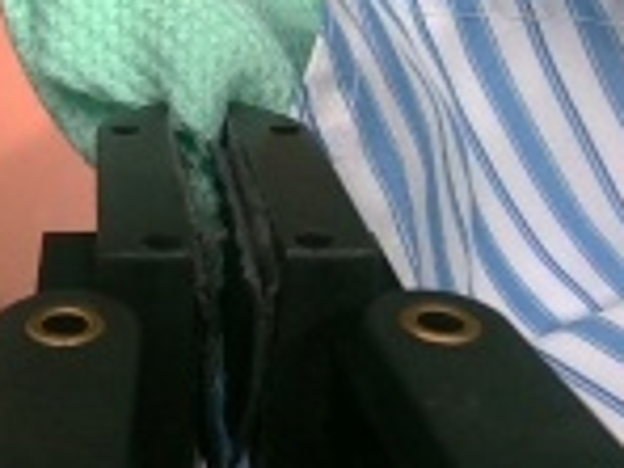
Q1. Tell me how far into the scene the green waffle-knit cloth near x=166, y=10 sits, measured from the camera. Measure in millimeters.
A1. 102 mm from the camera.

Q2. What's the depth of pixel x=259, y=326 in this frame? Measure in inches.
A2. 3.3 in from the camera.

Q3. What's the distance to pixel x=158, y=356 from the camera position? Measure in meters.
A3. Maybe 0.082 m.

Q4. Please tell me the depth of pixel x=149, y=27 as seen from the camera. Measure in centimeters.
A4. Approximately 10.1 cm.

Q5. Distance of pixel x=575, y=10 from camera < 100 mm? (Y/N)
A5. N

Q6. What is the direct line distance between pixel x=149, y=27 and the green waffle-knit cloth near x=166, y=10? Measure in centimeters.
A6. Just about 0.3 cm.

